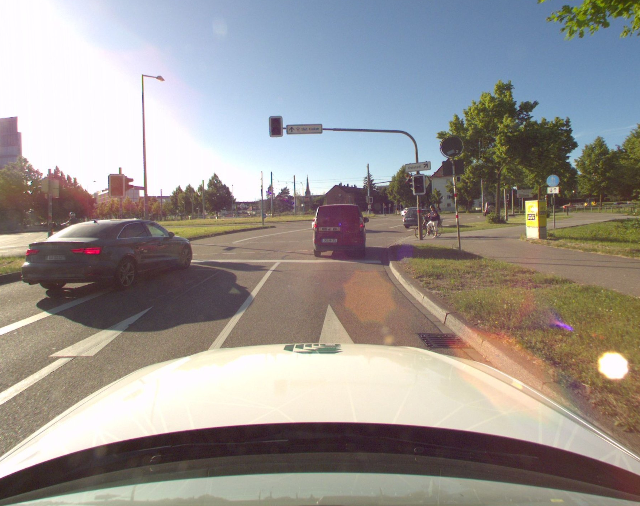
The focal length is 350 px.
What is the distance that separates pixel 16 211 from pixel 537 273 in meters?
78.4

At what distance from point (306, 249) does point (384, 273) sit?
5.59m

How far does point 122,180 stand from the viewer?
1386 centimetres

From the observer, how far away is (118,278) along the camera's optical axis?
6.75 m

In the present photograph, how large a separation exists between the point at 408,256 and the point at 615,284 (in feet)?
14.7

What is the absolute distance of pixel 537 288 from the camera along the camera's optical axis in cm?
596

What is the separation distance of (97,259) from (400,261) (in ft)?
22.6

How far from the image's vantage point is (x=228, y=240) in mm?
18089

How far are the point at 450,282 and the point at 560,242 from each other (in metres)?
7.61

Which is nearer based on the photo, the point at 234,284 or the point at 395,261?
the point at 234,284

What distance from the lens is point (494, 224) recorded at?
25.2 m

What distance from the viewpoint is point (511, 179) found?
1084 inches

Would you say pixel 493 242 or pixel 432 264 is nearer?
pixel 432 264

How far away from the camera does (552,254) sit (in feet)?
32.3

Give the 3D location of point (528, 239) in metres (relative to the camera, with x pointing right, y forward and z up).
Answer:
(7.91, 13.60, 0.55)

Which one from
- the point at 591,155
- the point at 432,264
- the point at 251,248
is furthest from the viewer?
the point at 591,155

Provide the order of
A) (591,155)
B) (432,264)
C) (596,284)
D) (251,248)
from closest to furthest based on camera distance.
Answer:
1. (596,284)
2. (432,264)
3. (251,248)
4. (591,155)

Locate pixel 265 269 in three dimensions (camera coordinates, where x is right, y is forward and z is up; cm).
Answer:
(-147, 926, -41)

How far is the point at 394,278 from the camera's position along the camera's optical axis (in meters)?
8.03

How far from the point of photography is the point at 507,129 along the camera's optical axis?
72.4ft

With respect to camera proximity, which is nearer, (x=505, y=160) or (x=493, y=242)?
(x=493, y=242)

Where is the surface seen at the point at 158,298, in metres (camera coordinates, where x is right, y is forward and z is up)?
(-2.90, 6.23, -0.79)

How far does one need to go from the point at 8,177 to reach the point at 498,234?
2967 inches
